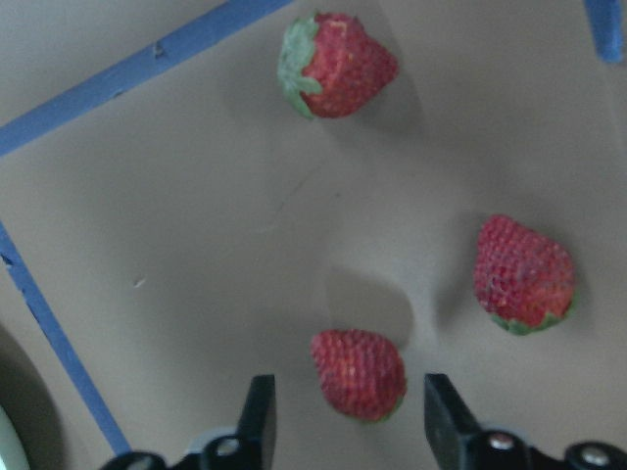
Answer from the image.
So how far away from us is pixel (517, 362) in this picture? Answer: Around 0.175 m
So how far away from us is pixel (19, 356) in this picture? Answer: Around 0.205 m
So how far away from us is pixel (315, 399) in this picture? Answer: Around 0.191 m
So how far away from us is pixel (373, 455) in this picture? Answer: Around 0.195 m
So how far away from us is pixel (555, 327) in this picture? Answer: Around 0.169 m
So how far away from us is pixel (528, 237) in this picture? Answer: Around 0.146 m
